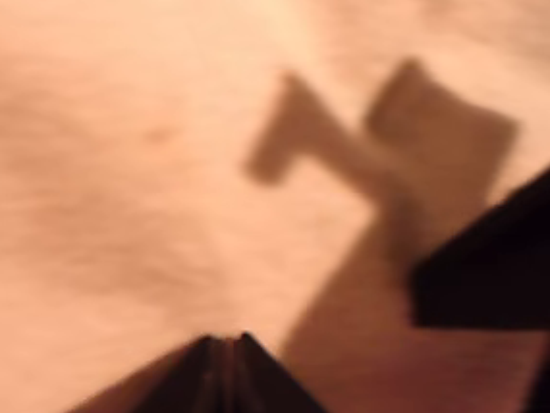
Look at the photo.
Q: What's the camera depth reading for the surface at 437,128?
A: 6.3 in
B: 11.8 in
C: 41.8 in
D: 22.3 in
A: A
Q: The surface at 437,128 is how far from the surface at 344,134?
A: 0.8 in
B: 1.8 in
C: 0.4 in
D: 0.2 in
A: A
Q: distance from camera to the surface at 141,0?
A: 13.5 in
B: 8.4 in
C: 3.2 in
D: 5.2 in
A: D
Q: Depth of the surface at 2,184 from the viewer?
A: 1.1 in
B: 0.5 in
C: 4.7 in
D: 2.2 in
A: C
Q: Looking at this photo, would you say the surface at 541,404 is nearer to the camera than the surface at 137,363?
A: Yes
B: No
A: B
